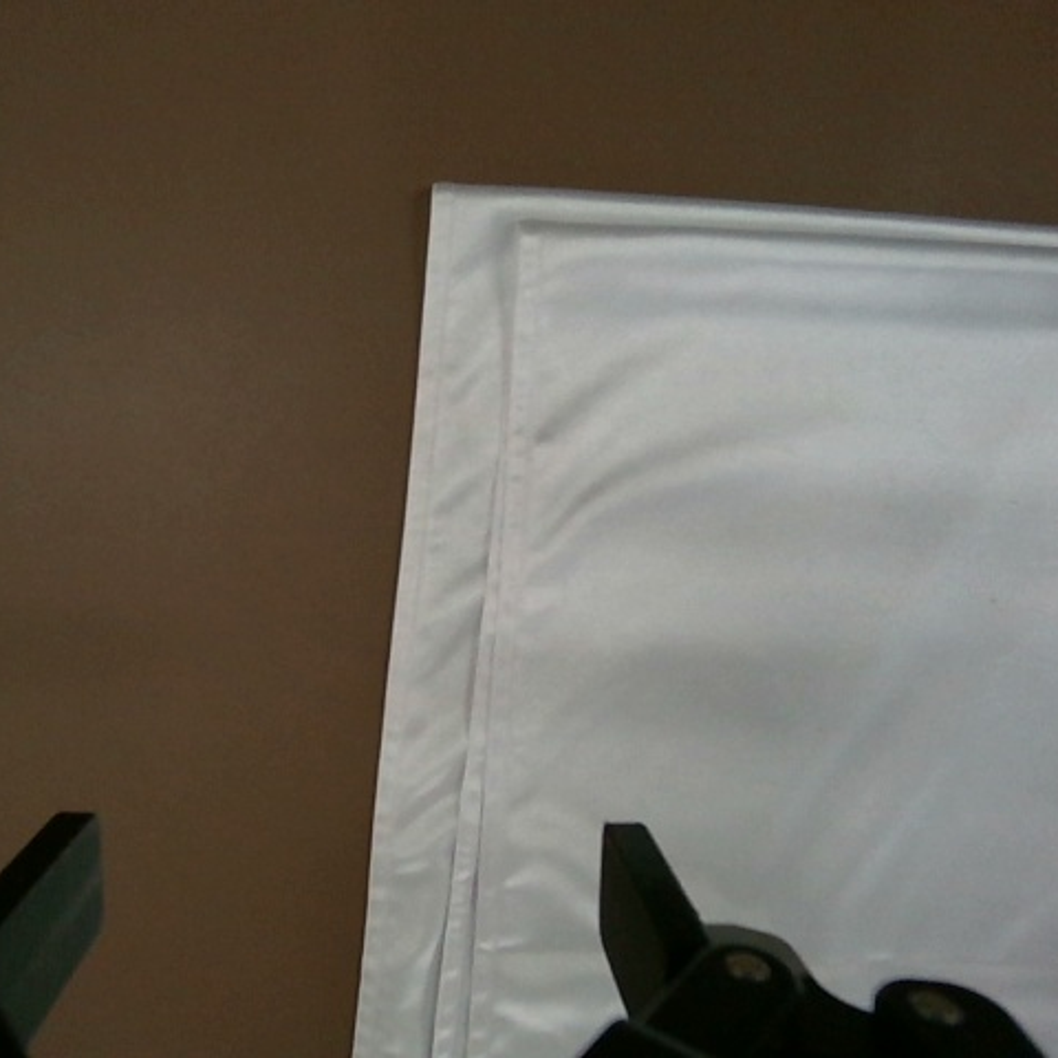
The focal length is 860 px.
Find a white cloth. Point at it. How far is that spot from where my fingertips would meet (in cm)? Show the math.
Where the fingertips would meet: at (352, 861), depth: about 16.4 cm
White cloth: at (774, 611), depth: about 41.1 cm
Forward = object depth - fingertip depth = 41.1 - 16.4 = 24.7 cm
Right of the fingertips: about 18.8 cm
Down from the fingertips: about -2.7 cm
Straight-line distance = sqrt(forward^2 + right^2 + down^2) = sqrt(24.7^2 + 18.8^2 + (-2.7)^2) = 31.2 cm
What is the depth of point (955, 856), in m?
0.420
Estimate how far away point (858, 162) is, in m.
0.391
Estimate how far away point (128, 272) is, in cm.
40.4
